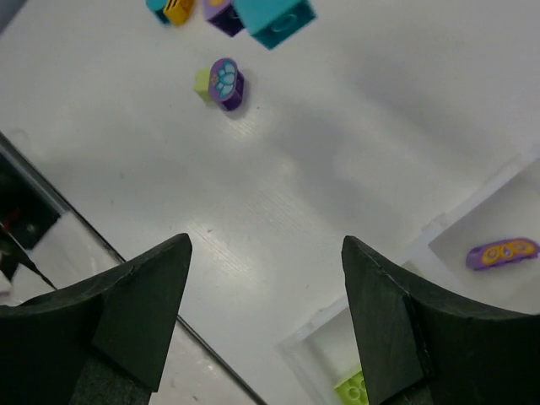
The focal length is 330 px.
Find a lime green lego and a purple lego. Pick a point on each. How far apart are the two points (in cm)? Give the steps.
Lime green lego: at (203, 75), depth ≈ 44.6 cm
Purple lego: at (503, 252), depth ≈ 32.8 cm
Offset across the image ≈ 39.3 cm
Depth offset = 44.6 − 32.8 = 11.8 cm
Distance = √(offset across the image² + depth offset²) = √(39.3² + 11.8²) = 41.0 cm
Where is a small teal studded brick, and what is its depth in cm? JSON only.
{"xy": [271, 21], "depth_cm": 15.6}
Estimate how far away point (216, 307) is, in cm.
41.7
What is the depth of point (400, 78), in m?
0.416
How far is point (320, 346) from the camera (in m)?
0.382
